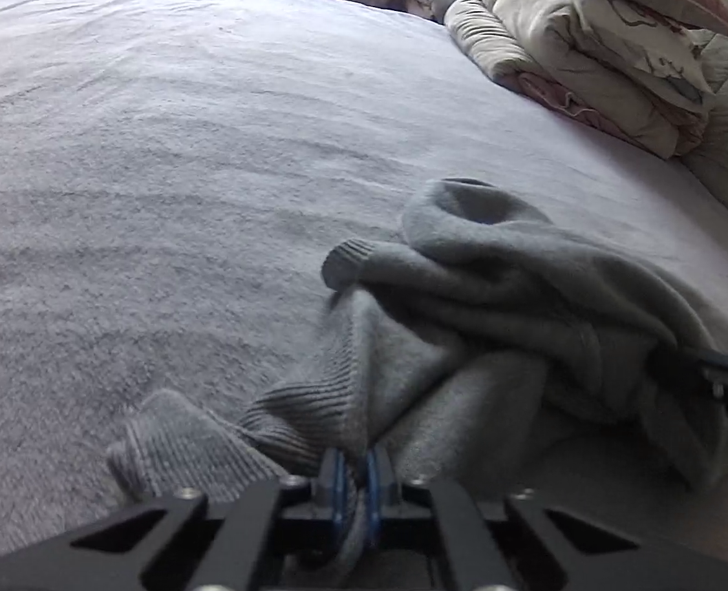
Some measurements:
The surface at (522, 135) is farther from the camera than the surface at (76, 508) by 48.1 cm.
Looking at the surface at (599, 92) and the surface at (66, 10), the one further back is the surface at (599, 92).
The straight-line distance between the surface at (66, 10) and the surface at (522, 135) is 82.8 cm.
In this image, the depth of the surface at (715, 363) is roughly 16.2 cm.
